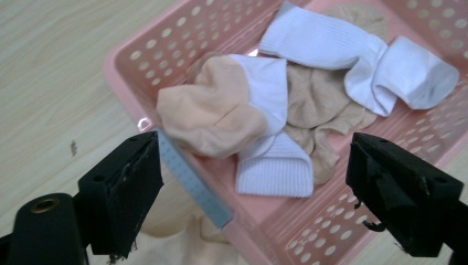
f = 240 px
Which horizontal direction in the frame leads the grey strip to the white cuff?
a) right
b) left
a) right
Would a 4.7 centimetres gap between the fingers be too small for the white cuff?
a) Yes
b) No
a) Yes
